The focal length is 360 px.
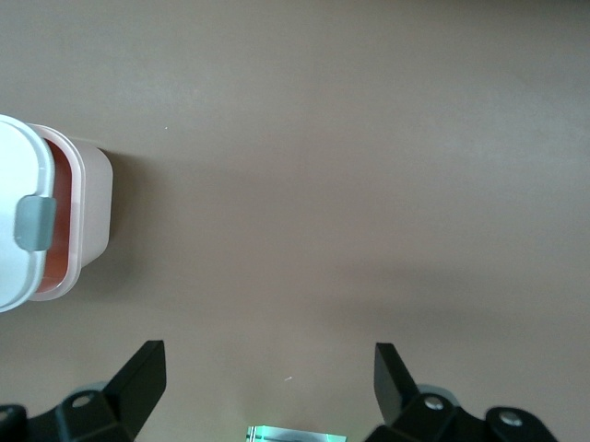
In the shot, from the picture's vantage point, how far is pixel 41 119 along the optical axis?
0.581 meters

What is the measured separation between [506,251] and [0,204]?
0.772 metres

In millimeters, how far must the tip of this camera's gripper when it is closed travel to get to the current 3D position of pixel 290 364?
539

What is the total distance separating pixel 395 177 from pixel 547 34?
0.326 m

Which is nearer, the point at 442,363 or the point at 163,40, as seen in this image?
the point at 163,40

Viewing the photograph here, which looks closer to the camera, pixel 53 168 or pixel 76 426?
pixel 76 426

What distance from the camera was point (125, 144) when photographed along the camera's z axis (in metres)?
0.590

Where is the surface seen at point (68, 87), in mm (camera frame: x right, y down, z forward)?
(-371, -220, 573)

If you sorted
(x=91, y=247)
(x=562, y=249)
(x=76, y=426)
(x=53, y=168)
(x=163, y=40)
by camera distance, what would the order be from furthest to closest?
(x=562, y=249), (x=163, y=40), (x=91, y=247), (x=53, y=168), (x=76, y=426)

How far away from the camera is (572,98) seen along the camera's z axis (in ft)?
1.916

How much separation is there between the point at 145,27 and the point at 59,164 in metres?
0.262

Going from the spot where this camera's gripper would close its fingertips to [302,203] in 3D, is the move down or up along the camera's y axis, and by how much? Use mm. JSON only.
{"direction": "up", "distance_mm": 91}

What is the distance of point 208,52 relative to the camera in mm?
567

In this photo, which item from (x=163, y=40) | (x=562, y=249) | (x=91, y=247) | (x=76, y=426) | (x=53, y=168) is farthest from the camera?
(x=562, y=249)

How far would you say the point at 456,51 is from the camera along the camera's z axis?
0.569 metres

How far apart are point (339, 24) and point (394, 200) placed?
0.297 m

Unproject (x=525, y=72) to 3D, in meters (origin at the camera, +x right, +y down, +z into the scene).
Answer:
(0.371, -0.245, 0.576)

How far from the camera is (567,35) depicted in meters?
0.567

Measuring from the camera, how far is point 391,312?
64.6 cm

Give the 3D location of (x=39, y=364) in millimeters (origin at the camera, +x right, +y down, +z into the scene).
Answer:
(-480, 264, 657)

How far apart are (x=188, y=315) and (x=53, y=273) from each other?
23.5 centimetres

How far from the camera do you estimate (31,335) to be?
0.647 metres

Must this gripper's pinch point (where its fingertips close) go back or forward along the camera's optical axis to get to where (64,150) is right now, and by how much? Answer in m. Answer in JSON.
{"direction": "forward", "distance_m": 0.286}

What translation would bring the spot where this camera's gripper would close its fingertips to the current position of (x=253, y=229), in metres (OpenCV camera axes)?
(-0.064, -0.047, 0.453)

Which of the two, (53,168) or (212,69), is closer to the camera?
(53,168)

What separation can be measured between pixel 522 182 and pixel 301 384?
0.535 meters

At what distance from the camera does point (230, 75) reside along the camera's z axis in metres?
0.573
